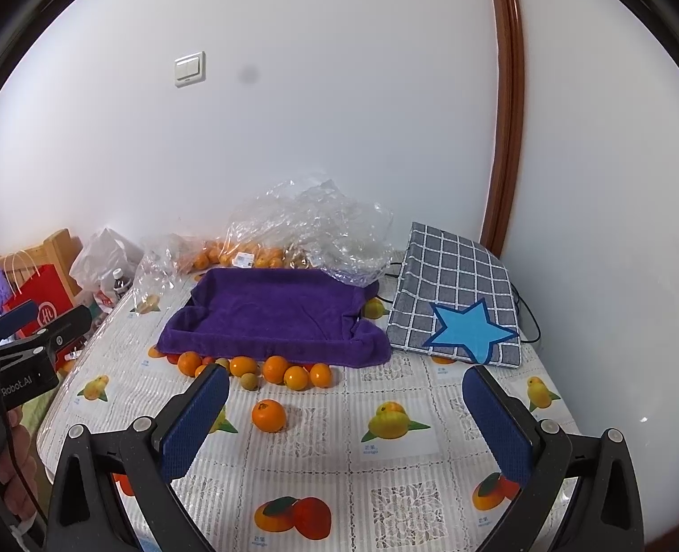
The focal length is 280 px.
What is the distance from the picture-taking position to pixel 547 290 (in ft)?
1.58

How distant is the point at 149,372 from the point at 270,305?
0.866 feet

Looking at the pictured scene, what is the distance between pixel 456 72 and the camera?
0.49 metres

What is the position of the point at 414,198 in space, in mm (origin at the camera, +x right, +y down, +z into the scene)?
(191, -201, 674)

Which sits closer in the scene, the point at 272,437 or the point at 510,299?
the point at 272,437

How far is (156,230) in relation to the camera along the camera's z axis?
0.70m

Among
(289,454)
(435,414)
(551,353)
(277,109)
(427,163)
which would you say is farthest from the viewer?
(427,163)

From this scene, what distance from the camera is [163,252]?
568 millimetres

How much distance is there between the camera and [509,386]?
1.114ft

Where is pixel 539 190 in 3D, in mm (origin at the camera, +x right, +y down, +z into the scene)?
(455, -202, 486)

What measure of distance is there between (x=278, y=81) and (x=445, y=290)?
60.0cm

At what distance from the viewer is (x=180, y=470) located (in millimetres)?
59

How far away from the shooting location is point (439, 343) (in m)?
0.40

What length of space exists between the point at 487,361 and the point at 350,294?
279mm

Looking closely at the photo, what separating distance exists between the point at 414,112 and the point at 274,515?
30.70 inches

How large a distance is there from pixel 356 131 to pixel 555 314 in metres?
0.61

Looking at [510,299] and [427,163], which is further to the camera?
[427,163]

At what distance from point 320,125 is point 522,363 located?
650 mm

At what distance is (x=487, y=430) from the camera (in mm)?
78

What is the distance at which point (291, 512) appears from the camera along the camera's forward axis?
20.9cm

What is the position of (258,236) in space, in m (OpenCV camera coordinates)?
(-0.199, -0.096, 0.650)

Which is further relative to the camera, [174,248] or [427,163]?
[427,163]

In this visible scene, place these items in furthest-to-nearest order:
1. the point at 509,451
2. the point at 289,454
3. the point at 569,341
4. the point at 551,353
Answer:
the point at 551,353
the point at 569,341
the point at 289,454
the point at 509,451
